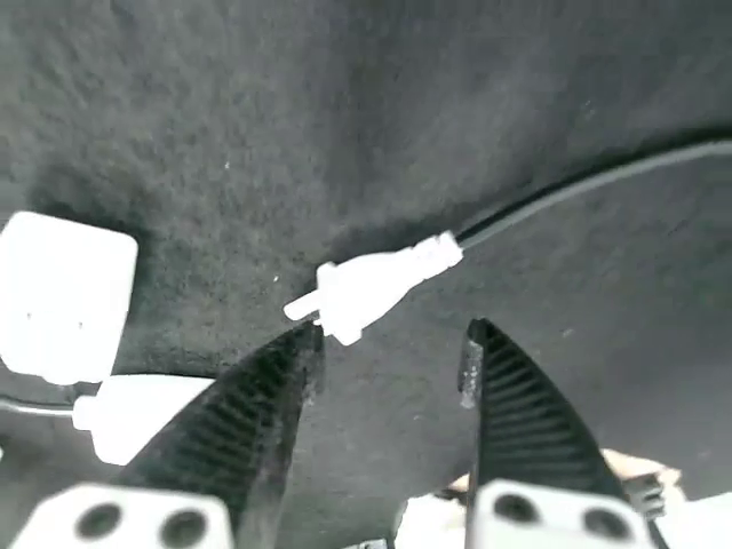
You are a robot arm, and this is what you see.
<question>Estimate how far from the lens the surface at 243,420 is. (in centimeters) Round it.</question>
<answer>10 centimeters</answer>
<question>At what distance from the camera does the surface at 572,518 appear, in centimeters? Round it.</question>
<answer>7 centimeters</answer>
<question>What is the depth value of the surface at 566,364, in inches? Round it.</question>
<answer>7 inches</answer>
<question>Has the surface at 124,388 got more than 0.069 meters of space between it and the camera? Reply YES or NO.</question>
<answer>YES</answer>
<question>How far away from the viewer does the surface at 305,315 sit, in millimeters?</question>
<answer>162 millimeters</answer>
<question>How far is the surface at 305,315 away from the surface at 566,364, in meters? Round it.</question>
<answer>0.09 meters</answer>
